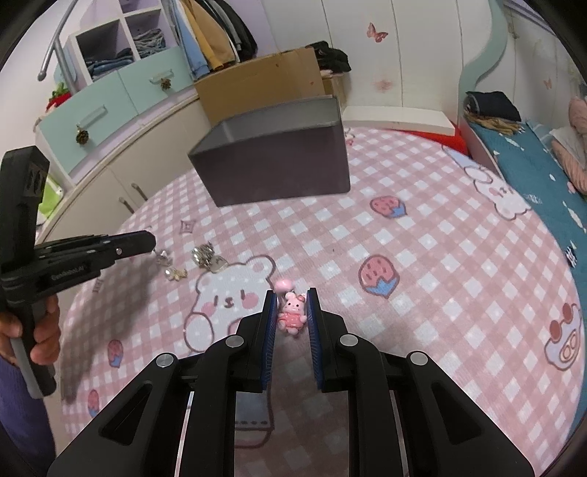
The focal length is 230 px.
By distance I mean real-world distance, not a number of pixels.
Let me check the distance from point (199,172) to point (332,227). 137mm
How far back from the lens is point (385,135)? 255mm
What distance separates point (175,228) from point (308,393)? 216mm
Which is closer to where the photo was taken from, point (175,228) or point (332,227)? point (332,227)
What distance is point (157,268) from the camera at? 201mm
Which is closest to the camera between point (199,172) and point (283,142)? point (283,142)
